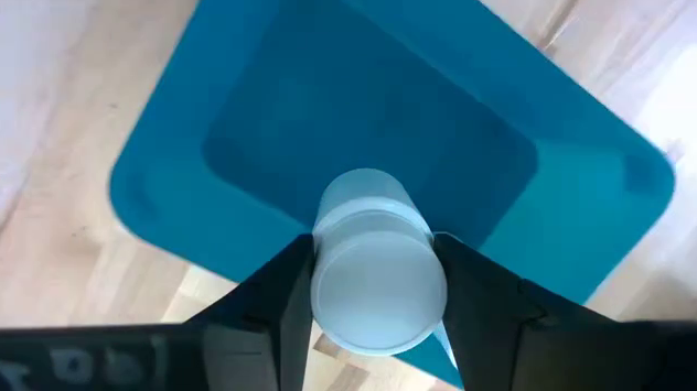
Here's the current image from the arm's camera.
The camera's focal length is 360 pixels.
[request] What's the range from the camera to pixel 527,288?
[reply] It's 7.1 centimeters away.
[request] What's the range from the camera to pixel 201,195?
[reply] It's 18.5 centimeters away.
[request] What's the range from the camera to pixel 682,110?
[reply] It's 20.4 centimeters away.
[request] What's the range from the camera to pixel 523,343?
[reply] It's 6.1 centimeters away.
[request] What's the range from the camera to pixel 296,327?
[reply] It's 7.9 centimeters away.
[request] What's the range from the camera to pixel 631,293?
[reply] It's 25.1 centimeters away.
